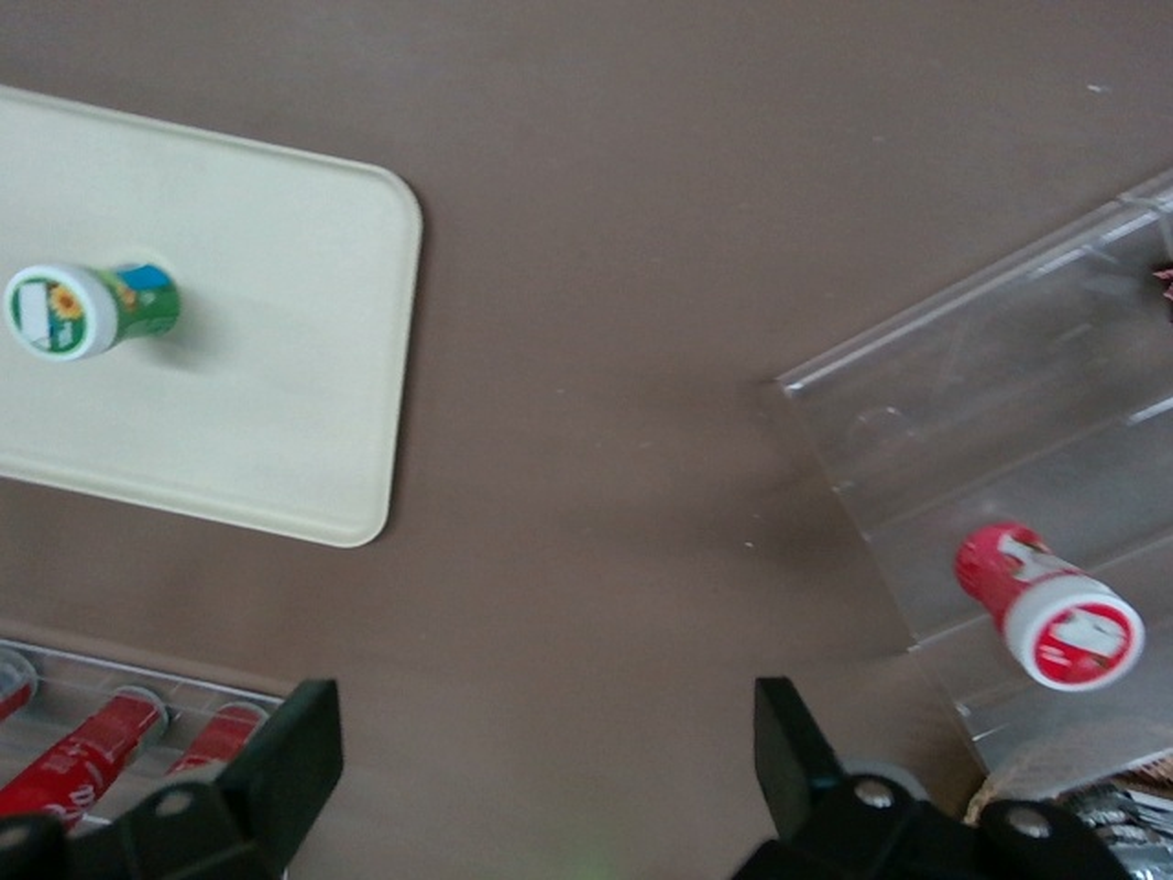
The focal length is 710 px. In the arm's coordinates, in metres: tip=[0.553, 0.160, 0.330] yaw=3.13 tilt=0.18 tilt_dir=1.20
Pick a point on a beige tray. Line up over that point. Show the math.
Beige tray: at (253, 417)
Going straight down, the gripper lands at: (613, 372)
Offset right in the image ≈ -0.257 m
Offset up in the image ≈ -0.029 m
Image right, in the arm's axes = (cos(yaw), sin(yaw)) = (cos(3.13), sin(3.13)) = (-1.000, 0.012)
Image up, in the arm's axes = (-sin(yaw), cos(yaw)) = (-0.012, -1.000)
Move = offset right × image right + offset up × image up = -0.257 × (-1.000, 0.012) + (-0.029) × (-0.012, -1.000) = (0.257, 0.026) m
New position = tip + move = (0.553, 0.160) + (0.257, 0.026) = (0.810, 0.186) m
Distance to move = √(0.257² + 0.026²) = 0.258 m
Lined up to begin with (within 0.02 m)? 0.258 ≥ 0.02, so no
